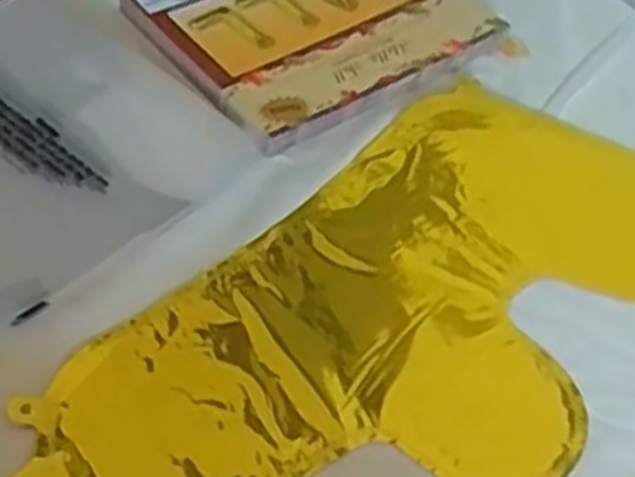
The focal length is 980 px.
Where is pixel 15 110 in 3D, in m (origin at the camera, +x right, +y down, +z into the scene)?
(-0.178, -0.076, 0.568)

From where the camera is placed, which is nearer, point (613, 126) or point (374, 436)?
point (374, 436)

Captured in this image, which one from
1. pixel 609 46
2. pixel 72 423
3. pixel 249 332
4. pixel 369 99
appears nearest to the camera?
pixel 72 423

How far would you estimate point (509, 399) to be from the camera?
48.1 centimetres

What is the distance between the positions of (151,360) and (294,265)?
3.81 inches

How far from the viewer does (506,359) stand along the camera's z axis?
0.501 metres

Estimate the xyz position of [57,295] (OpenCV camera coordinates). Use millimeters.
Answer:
(-132, 29, 486)

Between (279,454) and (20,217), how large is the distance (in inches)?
7.52

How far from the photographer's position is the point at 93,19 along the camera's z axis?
2.102 ft

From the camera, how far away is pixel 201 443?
17.58 inches

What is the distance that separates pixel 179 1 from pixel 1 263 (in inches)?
9.56

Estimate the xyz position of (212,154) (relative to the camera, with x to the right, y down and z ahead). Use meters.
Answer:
(-0.060, -0.048, 0.560)

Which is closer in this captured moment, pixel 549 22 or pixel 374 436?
pixel 374 436

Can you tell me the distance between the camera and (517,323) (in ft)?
1.724

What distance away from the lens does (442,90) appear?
63.6 cm

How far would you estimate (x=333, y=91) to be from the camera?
23.98 inches

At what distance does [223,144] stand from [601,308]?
22.6 cm

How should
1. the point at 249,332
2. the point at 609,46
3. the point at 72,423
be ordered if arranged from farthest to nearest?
the point at 609,46
the point at 249,332
the point at 72,423

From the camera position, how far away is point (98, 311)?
48.6 cm

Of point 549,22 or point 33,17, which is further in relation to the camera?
point 549,22

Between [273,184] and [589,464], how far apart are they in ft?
0.742

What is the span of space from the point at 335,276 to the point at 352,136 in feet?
0.361

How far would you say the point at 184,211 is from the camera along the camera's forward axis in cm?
53.5
